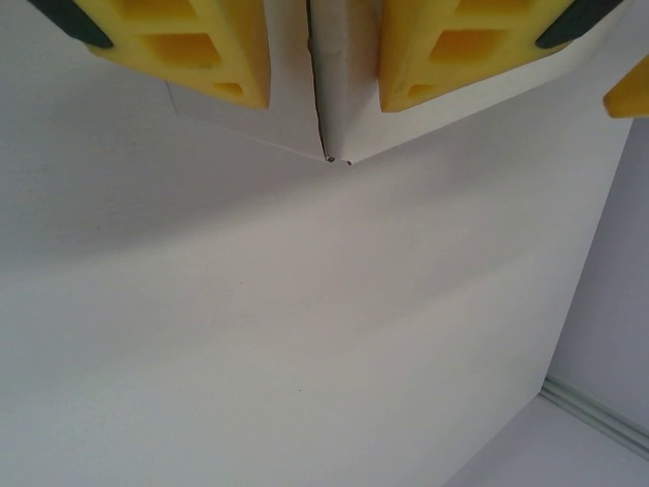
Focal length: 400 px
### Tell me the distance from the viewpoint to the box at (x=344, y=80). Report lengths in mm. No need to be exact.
81 millimeters.

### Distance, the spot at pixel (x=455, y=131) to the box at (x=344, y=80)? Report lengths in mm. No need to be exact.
236 millimeters.

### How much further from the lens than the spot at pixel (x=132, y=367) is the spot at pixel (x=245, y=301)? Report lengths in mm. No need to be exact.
31 millimeters.

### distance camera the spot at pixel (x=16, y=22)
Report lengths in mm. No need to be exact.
125 millimeters.

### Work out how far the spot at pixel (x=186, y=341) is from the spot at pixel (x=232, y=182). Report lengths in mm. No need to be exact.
85 millimeters.

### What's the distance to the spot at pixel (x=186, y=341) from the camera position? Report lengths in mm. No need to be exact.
204 millimeters.

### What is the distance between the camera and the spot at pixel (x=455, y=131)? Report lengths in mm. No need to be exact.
292 millimeters.

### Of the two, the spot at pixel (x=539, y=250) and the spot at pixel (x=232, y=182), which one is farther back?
The spot at pixel (x=539, y=250).

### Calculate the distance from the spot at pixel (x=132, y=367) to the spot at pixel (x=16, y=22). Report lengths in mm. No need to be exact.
145 millimeters.

